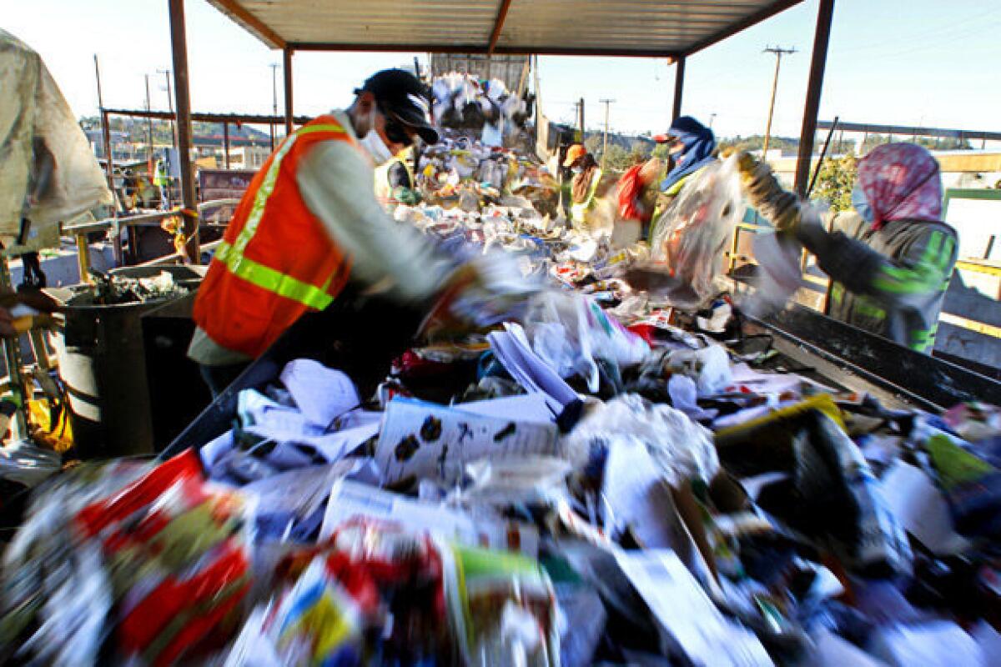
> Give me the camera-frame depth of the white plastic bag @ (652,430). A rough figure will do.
1.2 meters
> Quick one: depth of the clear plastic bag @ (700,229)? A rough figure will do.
2.3 meters
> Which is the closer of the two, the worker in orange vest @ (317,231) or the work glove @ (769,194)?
the worker in orange vest
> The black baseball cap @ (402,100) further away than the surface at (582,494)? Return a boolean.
true
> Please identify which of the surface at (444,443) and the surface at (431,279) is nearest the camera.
the surface at (444,443)
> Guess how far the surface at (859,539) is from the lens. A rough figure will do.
1.0 meters
